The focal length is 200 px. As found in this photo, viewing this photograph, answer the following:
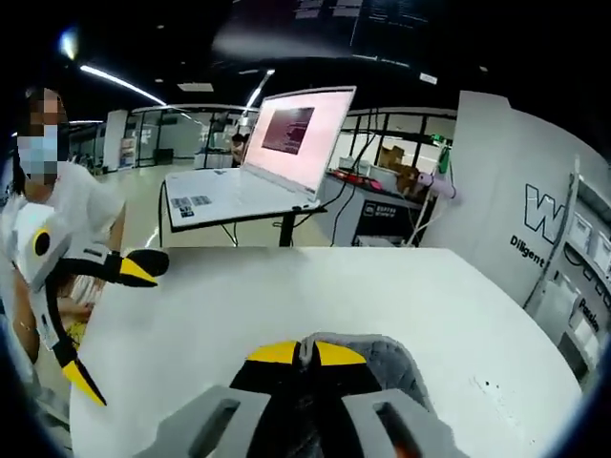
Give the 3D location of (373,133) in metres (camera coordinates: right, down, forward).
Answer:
(1.525, -2.511, 3.886)

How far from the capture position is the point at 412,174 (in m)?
2.13

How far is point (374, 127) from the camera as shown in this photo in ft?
12.71

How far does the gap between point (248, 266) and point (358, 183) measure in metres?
1.93

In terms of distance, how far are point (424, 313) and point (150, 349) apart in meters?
0.46

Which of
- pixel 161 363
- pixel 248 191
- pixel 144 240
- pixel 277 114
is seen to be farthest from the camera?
pixel 144 240

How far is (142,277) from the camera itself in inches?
6.13

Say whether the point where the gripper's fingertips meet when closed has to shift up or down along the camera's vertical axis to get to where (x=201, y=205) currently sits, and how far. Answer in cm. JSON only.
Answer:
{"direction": "up", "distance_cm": 11.4}

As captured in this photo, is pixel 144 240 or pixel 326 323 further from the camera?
pixel 144 240

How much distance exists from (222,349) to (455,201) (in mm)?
2648

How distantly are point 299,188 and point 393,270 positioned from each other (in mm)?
310

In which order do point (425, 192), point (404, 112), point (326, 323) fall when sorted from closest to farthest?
1. point (326, 323)
2. point (425, 192)
3. point (404, 112)

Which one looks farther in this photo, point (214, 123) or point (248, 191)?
point (214, 123)

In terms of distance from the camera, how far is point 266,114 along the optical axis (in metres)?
0.48

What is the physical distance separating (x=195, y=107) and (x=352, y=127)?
15.499ft

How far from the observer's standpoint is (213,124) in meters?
2.49

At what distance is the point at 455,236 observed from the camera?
193.4cm

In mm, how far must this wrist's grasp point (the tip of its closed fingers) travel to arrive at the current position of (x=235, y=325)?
170

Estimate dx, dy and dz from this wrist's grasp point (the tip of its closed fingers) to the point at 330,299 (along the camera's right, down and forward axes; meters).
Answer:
(0.031, 0.042, 0.212)

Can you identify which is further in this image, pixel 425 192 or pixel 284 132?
pixel 425 192

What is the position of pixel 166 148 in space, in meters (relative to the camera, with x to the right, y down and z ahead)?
(-4.295, -2.924, 4.544)

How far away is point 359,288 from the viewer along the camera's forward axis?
38.2 centimetres

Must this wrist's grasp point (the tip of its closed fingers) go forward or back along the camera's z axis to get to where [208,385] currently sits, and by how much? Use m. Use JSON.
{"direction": "forward", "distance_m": 0.029}

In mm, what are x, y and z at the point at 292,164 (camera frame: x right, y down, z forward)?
(-30, -167, 402)

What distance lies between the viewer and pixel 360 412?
0.05m

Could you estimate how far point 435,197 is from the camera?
2.12 m

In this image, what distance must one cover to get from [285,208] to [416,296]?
1.100 ft
